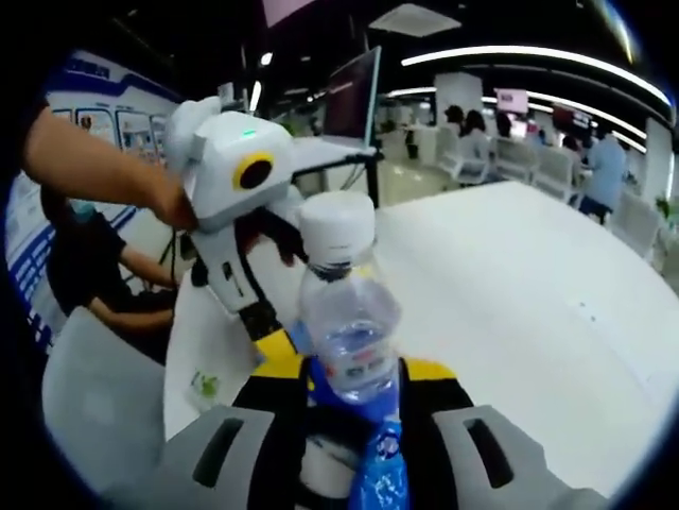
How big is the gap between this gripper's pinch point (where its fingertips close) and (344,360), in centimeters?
1.7

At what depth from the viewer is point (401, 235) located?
1.416 ft

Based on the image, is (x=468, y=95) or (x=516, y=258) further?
(x=468, y=95)

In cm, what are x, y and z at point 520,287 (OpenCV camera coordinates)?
(27.0, 4.6, 27.7)

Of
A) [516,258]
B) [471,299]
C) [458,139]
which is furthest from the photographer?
[458,139]

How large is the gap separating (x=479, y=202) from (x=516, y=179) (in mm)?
2132

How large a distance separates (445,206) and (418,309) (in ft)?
1.17

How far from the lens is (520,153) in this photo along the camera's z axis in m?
1.70

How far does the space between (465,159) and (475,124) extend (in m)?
0.51

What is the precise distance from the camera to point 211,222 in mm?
124

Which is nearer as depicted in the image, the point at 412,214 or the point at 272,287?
the point at 272,287

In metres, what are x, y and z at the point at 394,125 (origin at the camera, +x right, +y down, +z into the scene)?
(1.007, -2.968, 4.339)

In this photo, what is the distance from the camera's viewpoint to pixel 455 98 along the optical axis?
3.44 metres

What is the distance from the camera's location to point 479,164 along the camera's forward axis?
1.87 m

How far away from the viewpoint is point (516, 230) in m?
0.41

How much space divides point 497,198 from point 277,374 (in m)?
0.74

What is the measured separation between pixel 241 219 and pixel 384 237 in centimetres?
31.8

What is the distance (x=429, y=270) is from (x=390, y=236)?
0.399 ft

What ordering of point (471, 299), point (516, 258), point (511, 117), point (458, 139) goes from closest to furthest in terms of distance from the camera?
point (471, 299), point (516, 258), point (458, 139), point (511, 117)

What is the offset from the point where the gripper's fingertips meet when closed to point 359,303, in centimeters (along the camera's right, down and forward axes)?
(-0.6, -3.3, -2.0)

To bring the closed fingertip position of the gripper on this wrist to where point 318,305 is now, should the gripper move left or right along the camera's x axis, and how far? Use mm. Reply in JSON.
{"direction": "left", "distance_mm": 26}

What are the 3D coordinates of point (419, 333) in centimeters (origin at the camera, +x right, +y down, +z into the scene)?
(8.3, 8.8, 24.7)

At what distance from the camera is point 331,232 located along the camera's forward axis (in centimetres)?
8.8

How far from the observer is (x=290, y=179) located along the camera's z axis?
0.496 ft

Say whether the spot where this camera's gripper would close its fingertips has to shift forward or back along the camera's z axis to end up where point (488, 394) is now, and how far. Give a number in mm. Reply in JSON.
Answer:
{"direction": "forward", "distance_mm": 38}

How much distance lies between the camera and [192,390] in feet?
0.47

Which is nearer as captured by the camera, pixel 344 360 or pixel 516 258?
pixel 344 360
